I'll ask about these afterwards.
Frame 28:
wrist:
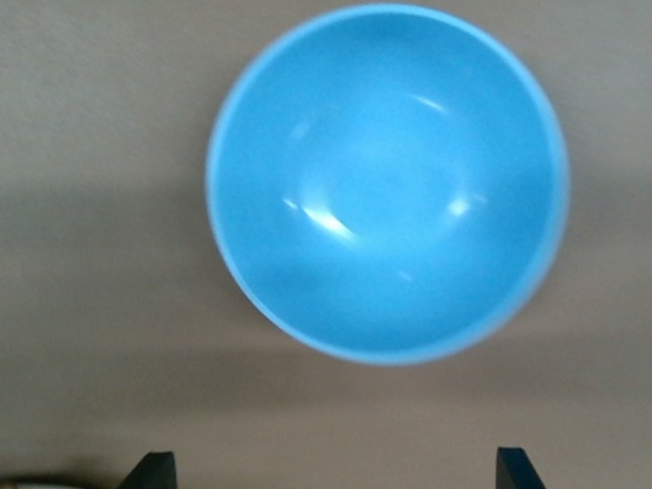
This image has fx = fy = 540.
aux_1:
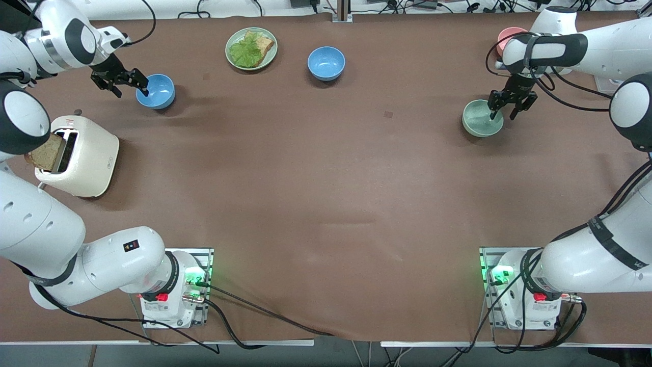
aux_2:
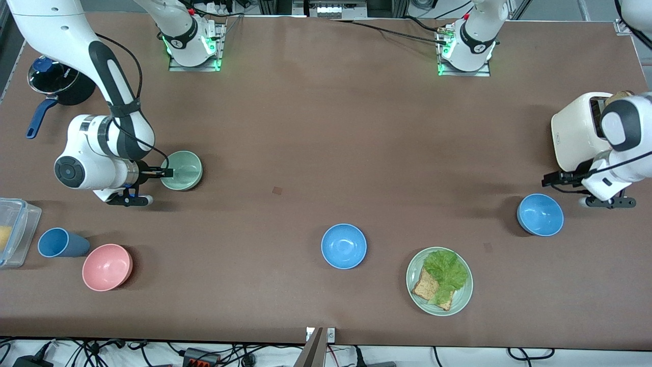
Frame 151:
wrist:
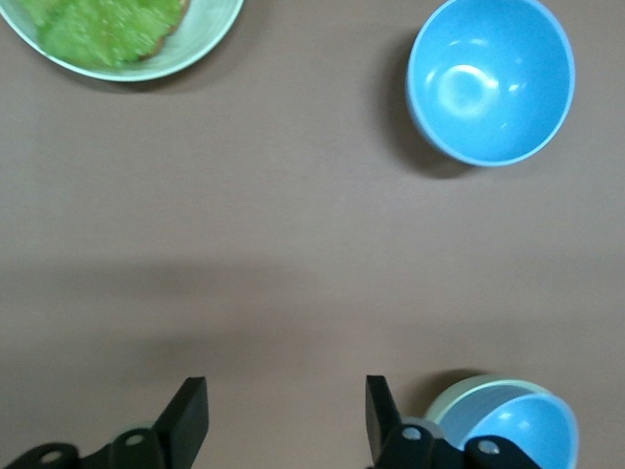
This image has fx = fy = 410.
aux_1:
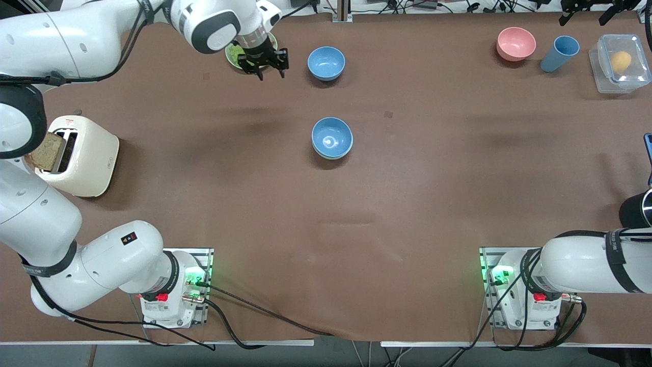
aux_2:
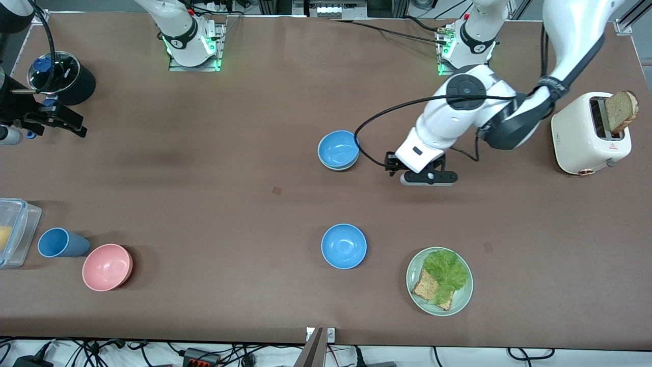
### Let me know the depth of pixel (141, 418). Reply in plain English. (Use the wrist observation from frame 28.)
About 289 millimeters.

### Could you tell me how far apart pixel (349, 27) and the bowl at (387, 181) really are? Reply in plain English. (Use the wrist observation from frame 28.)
~72 millimeters

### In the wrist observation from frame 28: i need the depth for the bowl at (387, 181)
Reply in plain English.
Close to 252 millimeters.

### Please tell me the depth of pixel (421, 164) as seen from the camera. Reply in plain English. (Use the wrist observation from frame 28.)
Approximately 248 millimeters.

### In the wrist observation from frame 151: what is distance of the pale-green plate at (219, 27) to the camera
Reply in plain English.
About 316 millimeters.

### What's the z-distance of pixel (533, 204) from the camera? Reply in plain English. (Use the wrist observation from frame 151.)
About 378 millimeters from the camera.

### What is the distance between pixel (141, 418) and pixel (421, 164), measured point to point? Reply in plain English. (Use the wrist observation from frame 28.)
194 millimeters

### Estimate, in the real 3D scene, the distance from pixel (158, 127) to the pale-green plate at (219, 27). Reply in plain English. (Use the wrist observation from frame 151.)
Approximately 94 millimeters.

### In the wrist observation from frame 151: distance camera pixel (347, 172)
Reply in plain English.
I'd say 360 millimeters.

